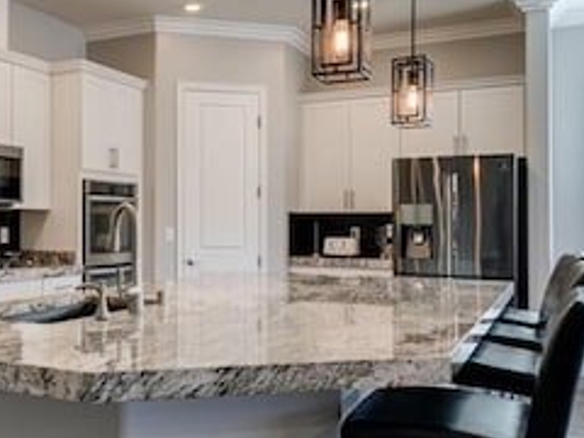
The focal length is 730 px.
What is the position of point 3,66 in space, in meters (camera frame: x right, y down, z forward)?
(-1.84, -0.97, 4.40)

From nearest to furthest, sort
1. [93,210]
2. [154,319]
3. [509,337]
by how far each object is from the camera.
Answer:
[154,319] < [509,337] < [93,210]

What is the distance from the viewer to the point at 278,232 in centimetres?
606

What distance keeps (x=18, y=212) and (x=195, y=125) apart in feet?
5.07

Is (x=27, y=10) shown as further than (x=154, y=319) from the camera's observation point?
Yes

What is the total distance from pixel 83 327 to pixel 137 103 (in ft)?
12.3

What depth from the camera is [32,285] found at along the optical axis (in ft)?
14.0

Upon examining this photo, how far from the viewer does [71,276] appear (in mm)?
4560

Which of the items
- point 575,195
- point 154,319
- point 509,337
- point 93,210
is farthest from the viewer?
point 575,195

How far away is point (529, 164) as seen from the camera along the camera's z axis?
5580 mm

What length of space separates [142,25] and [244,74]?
0.90 meters

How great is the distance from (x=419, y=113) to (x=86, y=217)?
2.38m

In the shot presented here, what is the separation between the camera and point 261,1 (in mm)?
5262

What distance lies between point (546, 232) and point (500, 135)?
2.72 ft

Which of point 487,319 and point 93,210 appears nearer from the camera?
point 487,319

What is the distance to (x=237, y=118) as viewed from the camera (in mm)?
5790

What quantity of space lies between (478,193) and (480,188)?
0.04 m

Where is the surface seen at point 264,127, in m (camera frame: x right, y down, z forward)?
(-0.26, -0.73, 5.88)

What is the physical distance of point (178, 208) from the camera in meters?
5.56

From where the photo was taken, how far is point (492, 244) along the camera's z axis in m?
5.47

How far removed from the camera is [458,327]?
2089 mm

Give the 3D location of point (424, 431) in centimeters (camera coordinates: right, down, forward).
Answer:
(28, 48, 172)
